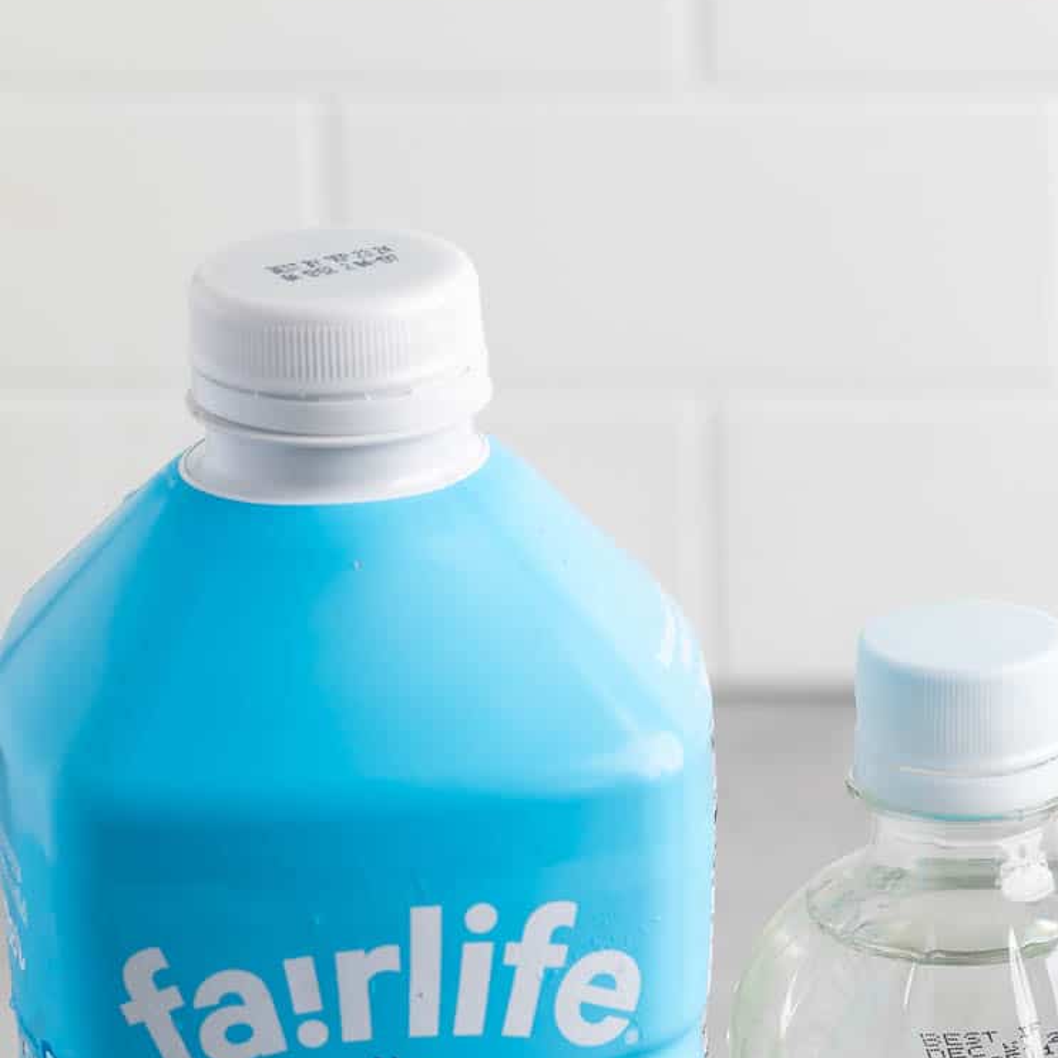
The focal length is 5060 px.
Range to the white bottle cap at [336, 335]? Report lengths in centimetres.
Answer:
It's roughly 71.8 cm from the lens.
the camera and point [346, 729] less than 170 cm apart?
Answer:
Yep
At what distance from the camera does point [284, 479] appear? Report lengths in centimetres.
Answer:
It's about 72.9 cm away.
